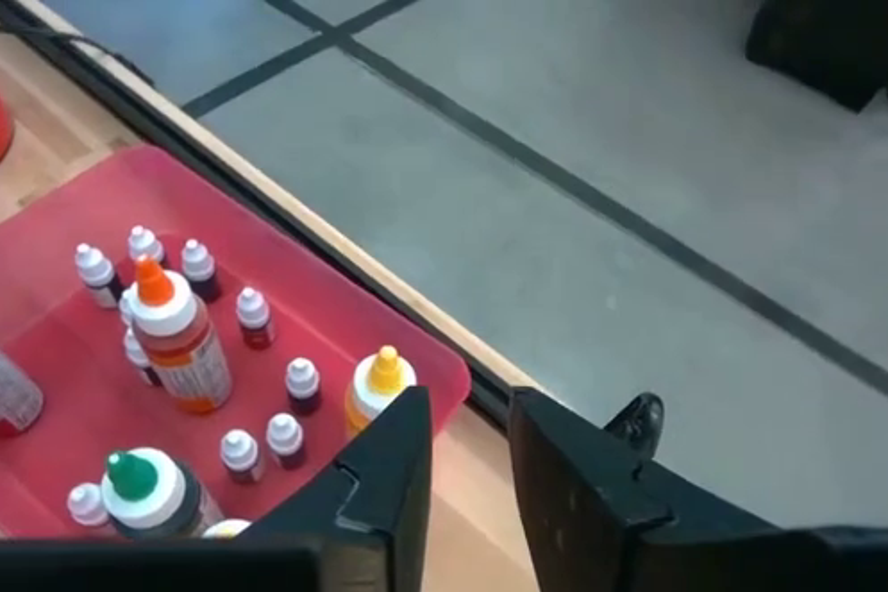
Prompt: Any idea how wide the orange-capped bottle located at (172, 328) is? Measure in meters.
Response: 0.032 m

Prompt: The orange-capped bottle located at (172, 328) is how far from the camera? Measure in meters.
Response: 0.263 m

